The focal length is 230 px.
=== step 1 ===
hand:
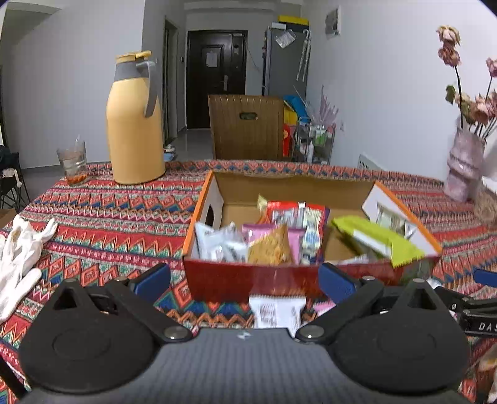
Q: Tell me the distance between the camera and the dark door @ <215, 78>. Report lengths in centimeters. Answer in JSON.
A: {"value_cm": 414.5}
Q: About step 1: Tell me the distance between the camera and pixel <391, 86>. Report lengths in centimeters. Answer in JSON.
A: {"value_cm": 104.2}
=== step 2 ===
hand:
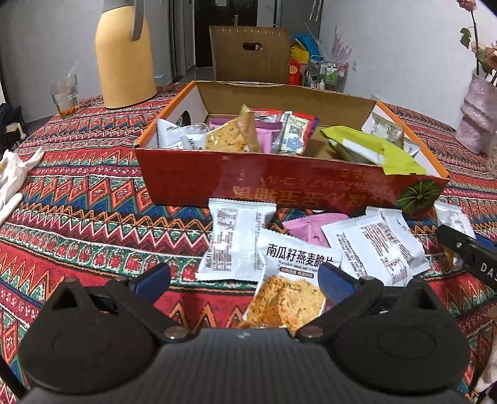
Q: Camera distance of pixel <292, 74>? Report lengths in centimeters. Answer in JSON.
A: {"value_cm": 165.2}
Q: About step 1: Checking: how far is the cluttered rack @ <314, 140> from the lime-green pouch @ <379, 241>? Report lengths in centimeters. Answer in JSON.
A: {"value_cm": 181.3}
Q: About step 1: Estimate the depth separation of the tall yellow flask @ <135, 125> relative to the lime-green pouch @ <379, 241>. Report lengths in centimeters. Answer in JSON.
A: {"value_cm": 19.8}
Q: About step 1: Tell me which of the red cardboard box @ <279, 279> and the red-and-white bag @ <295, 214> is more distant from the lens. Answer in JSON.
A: {"value": "red-and-white bag"}
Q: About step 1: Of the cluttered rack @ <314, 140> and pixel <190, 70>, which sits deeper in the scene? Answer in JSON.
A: {"value": "pixel <190, 70>"}
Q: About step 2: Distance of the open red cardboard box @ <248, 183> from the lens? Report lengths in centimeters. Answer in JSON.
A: {"value_cm": 20.4}
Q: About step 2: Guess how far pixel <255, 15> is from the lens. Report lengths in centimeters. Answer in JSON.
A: {"value_cm": 329.6}
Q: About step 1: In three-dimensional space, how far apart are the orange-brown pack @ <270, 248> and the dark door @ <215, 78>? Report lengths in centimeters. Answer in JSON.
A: {"value_cm": 476.5}
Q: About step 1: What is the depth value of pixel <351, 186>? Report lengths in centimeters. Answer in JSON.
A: {"value_cm": 42.0}
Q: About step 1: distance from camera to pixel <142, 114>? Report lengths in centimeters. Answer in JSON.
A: {"value_cm": 44.3}
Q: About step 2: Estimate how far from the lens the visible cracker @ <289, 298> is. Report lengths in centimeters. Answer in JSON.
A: {"value_cm": 14.5}
